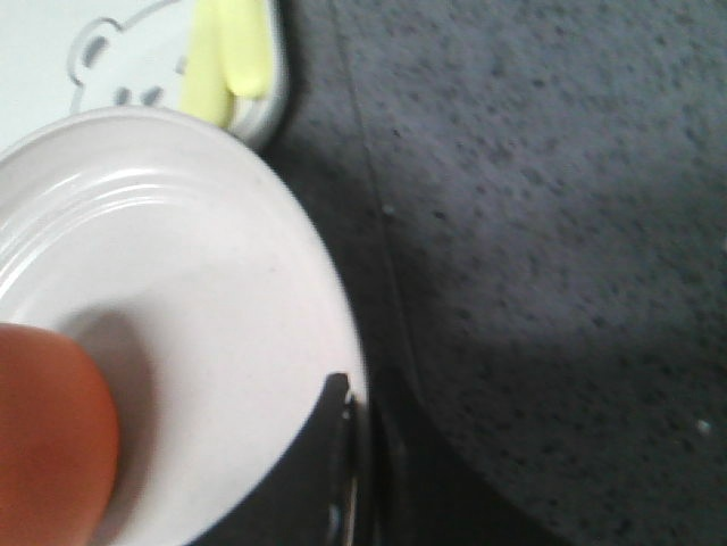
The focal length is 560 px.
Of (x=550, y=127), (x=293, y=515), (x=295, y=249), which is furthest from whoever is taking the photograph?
(x=550, y=127)

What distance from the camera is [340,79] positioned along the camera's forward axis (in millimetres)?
205

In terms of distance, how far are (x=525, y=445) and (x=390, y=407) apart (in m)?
0.068

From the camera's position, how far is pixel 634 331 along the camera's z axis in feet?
0.468

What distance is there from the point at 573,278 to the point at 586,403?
3.3 centimetres

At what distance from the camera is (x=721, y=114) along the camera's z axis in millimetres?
147

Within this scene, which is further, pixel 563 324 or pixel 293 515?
pixel 563 324

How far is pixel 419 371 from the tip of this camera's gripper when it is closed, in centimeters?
4.8

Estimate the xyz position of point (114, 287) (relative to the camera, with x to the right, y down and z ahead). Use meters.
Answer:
(-0.076, 0.008, 0.174)

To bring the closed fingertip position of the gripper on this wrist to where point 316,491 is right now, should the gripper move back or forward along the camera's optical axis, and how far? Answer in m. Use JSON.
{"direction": "back", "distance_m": 0.044}

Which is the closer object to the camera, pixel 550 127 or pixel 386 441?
pixel 386 441

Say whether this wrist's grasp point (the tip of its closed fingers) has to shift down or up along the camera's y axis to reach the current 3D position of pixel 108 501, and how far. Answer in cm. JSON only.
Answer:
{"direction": "down", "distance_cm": 3.6}

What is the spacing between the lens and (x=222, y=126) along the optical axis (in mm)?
216

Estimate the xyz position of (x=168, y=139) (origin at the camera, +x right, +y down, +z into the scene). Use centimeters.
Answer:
(-5.3, -3.3, 15.5)

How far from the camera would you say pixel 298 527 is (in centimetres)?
6.4

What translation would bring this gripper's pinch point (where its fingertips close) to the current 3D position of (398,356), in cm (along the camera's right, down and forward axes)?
(0.8, -0.3, 4.9)

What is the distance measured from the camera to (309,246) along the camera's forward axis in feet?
0.447

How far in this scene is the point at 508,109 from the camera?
17.4cm

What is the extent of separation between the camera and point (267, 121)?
0.665 feet

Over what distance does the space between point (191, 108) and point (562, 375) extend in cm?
16.8

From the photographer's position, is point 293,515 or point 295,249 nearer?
point 293,515

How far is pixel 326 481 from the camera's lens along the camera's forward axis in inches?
2.94

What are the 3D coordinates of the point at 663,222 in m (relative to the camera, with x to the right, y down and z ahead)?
(0.079, -0.010, 0.146)

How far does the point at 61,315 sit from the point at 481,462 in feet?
0.446

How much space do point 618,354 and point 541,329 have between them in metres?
0.020

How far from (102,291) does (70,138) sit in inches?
1.84

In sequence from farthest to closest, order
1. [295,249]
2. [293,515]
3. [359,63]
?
[359,63] → [295,249] → [293,515]
